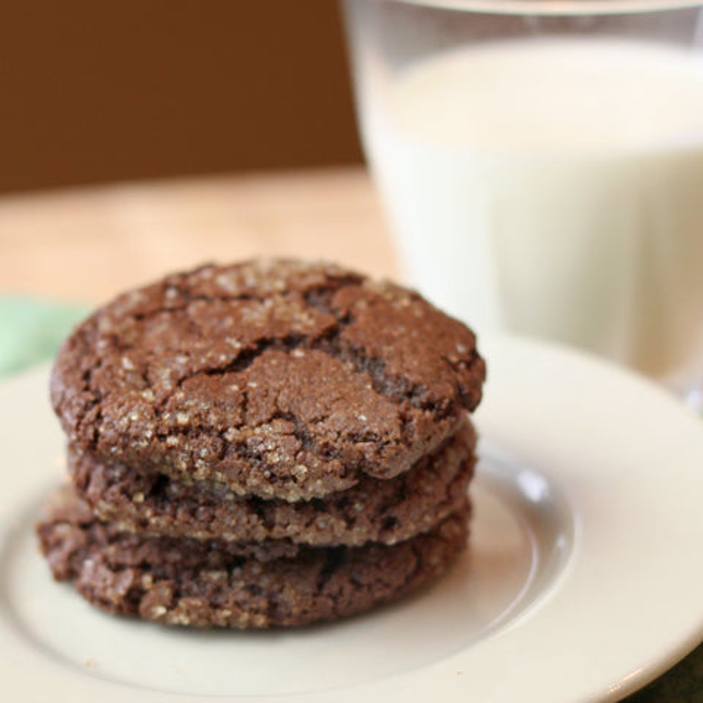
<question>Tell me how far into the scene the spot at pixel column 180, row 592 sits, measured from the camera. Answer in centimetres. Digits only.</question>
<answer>29.4</answer>
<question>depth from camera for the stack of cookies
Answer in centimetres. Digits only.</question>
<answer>27.5</answer>
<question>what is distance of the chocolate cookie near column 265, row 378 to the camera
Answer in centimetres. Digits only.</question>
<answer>28.9</answer>
